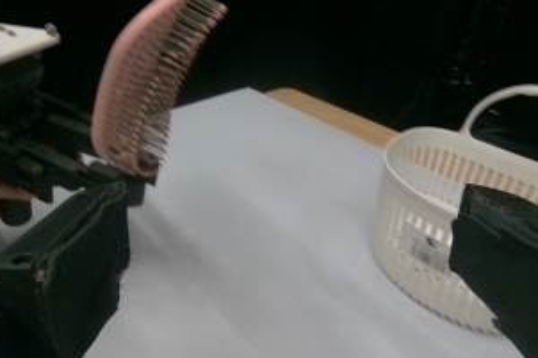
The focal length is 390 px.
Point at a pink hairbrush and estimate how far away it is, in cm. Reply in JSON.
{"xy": [161, 40], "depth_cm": 19.8}
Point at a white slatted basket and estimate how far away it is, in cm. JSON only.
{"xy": [439, 159], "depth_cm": 35.9}
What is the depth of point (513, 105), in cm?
173.8
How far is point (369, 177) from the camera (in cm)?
47.1
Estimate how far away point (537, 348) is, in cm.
7.1
